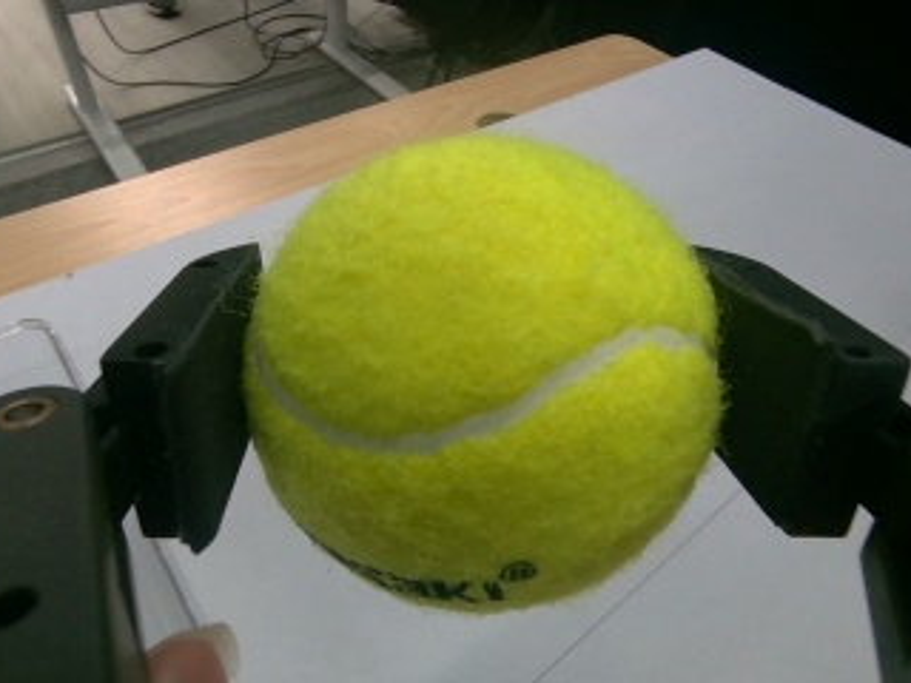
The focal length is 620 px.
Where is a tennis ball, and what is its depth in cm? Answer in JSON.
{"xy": [482, 377], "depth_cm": 5.6}
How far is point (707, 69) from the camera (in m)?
0.578
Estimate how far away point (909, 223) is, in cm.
43.9
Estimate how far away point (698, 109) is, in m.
0.522
